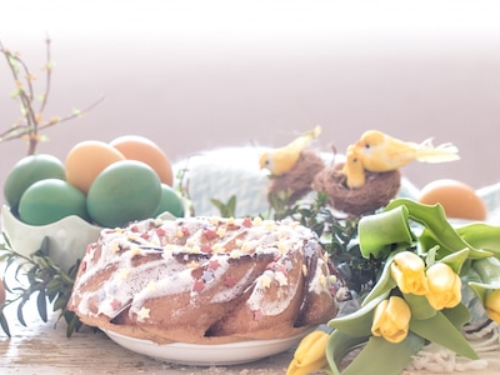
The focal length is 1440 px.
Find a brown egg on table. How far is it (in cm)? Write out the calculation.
Location: (454, 199)
Edge pixels: (423, 188), (486, 211)
Size in pixels = sqrt((486 - 423)**2 + (211 - 188)**2) = 67 px
Actual size ~ 6.5 cm
Distance from the camera = focal length * actual size / size in pixels = 1440 * 6.5 / 67 = 139.7 cm
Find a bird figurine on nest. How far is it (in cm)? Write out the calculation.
Location: (395, 153)
Edge pixels: (348, 158), (458, 150)
Size in pixels = sqrt((458 - 348)**2 + (158 - 150)**2) = 110 px
Actual size ~ 10.3 cm
Distance from the camera = focal length * actual size / size in pixels = 1440 * 10.3 / 110 = 134.8 cm
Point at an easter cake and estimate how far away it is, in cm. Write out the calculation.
Location: (205, 280)
Edge pixels: (75, 283), (335, 278)
Size in pixels = sqrt((335 - 75)**2 + (283 - 278)**2) = 260 px
Actual size ~ 20.7 cm
Distance from the camera = focal length * actual size / size in pixels = 1440 * 20.7 / 260 = 114.6 cm
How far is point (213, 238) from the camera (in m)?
1.220
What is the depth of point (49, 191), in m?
1.304
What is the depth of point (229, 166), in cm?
167.7
